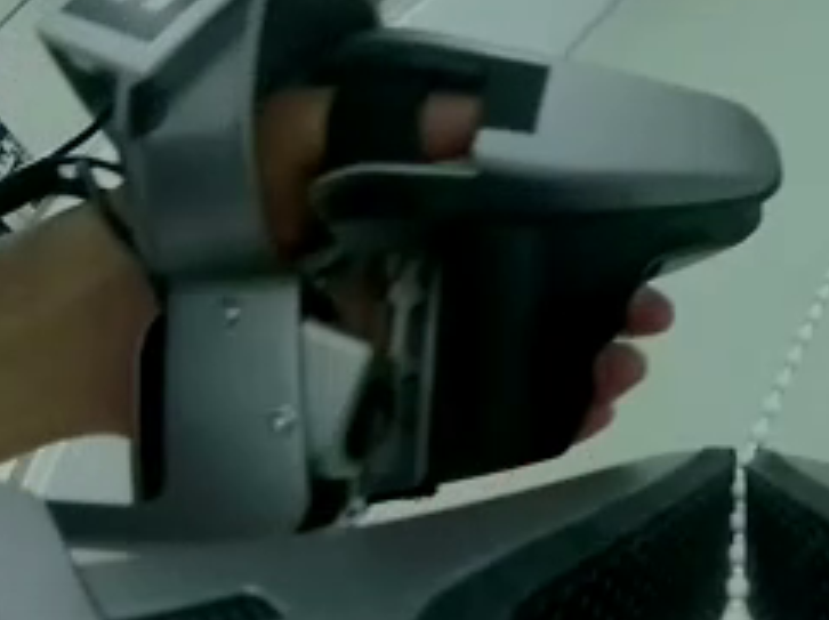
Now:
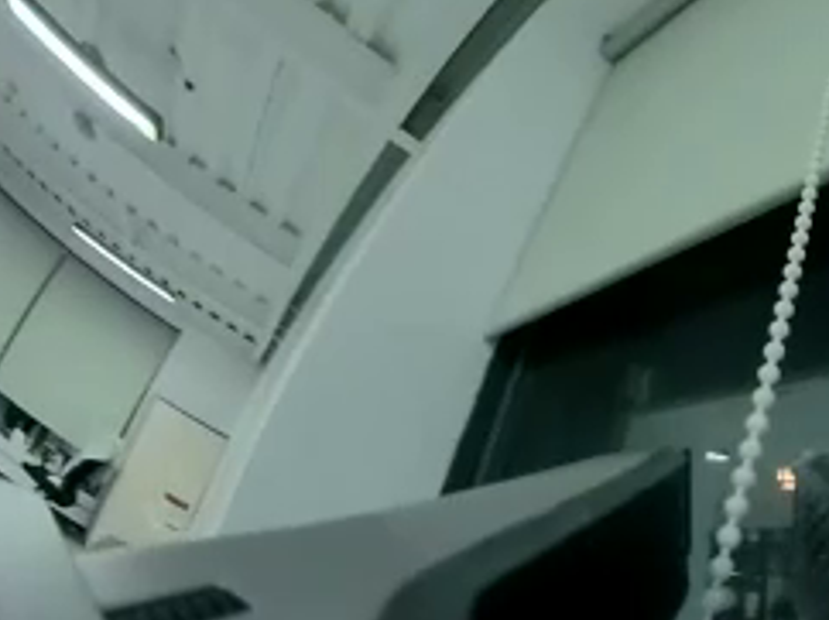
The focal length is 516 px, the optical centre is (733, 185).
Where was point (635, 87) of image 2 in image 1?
out of view
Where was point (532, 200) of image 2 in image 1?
[582, 21]
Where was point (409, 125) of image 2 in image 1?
out of view
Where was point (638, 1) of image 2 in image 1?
out of view
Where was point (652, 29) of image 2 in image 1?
out of view
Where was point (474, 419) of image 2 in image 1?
hidden
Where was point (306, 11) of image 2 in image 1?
out of view
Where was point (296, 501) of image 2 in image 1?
hidden
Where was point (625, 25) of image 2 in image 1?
out of view
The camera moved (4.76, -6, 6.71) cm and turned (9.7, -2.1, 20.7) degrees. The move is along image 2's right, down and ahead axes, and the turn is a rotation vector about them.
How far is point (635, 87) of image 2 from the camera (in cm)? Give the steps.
Same point in image 1: out of view, so can't triangulate
Depth by eye ≈ 95.7 cm
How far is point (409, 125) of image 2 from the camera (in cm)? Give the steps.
Same point in image 1: out of view, so can't triangulate
Depth by eye ≈ 170.6 cm
